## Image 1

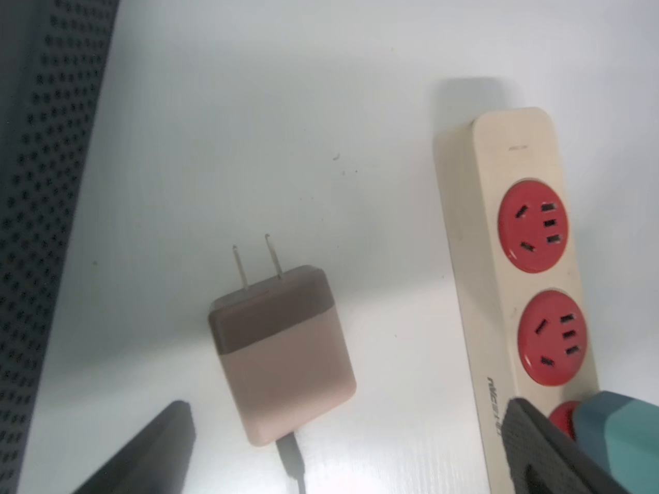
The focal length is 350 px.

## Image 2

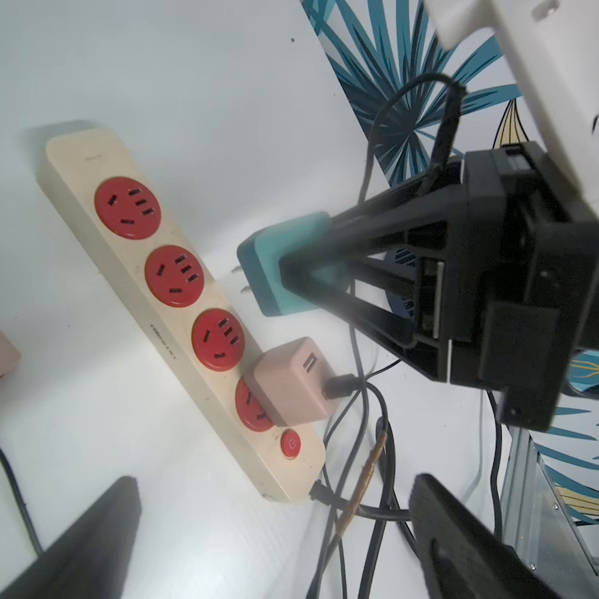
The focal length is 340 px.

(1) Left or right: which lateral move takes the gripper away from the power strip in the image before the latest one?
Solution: Left.
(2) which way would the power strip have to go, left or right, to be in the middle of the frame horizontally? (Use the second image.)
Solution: Right.
